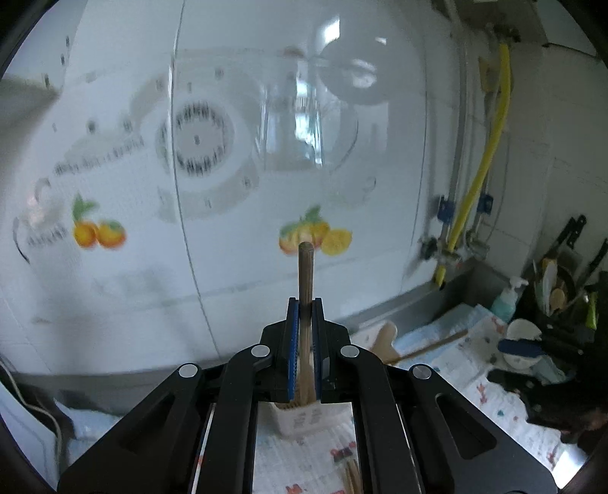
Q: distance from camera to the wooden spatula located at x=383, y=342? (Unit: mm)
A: 312 millimetres
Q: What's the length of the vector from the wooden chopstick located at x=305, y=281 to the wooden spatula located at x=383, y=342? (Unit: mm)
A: 260 millimetres
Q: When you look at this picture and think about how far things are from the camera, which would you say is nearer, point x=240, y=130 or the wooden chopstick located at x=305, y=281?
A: The wooden chopstick located at x=305, y=281
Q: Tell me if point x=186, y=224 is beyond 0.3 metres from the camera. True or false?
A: False
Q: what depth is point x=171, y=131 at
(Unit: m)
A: 0.162 metres
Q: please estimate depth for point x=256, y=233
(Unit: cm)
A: 24.1 centimetres
